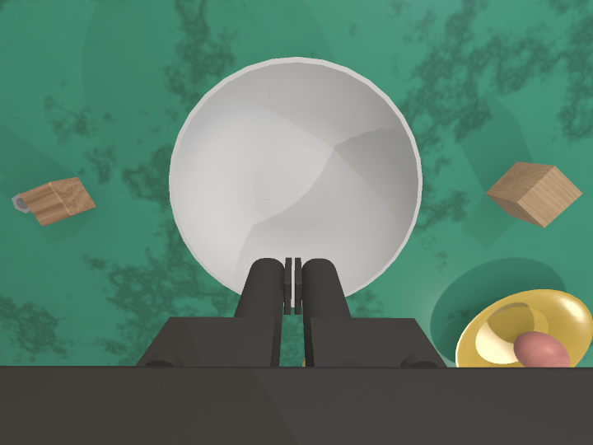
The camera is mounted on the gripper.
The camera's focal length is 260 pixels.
Ranking the plate at (520,318) and the surface at (581,7) by depth, the farther comes out as the plate at (520,318).
The camera depth at the bowl at (296,173) is 22.7 cm.
Between the ball at (540,351) and the block at (534,193), the object deeper in the scene is the ball.
